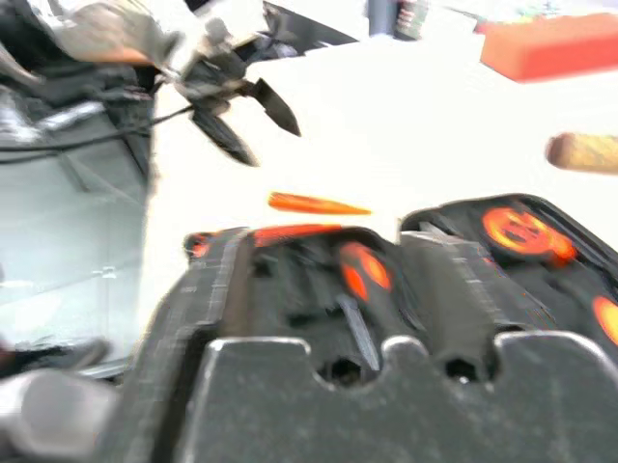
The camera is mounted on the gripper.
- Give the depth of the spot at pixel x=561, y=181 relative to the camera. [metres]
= 0.376
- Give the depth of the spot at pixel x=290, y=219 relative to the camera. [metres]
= 0.355
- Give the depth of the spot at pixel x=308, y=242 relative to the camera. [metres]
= 0.292
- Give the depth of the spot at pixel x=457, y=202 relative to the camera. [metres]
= 0.313
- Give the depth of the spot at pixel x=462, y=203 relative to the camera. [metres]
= 0.312
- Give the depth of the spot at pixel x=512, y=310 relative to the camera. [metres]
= 0.071
